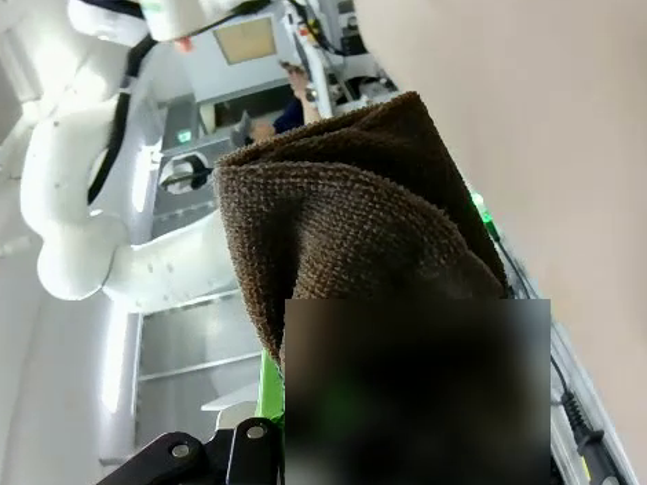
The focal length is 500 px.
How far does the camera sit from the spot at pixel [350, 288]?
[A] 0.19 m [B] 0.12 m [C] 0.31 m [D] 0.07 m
B
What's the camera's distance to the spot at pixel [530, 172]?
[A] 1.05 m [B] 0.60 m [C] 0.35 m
C
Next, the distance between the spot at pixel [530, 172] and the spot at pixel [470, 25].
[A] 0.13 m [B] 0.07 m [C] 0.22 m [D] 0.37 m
A
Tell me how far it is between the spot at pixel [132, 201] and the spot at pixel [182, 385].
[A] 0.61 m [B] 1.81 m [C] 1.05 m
B
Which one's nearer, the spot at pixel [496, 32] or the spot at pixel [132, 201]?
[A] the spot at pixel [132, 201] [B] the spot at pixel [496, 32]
B
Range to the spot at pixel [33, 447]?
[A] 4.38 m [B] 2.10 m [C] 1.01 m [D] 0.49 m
B
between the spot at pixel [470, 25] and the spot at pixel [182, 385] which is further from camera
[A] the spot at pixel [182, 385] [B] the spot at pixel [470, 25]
A
